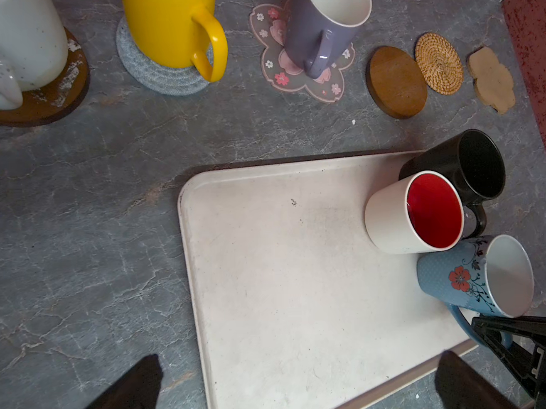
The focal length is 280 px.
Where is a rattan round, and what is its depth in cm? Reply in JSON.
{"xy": [439, 63], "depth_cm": 48.6}
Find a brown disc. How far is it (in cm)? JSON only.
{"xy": [397, 80], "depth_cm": 43.1}
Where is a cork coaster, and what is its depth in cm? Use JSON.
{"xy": [492, 79], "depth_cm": 53.4}
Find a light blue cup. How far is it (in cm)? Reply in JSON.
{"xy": [460, 281], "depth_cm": 31.4}
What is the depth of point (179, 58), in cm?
28.7
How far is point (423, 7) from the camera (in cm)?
50.8
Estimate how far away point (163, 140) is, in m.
0.298
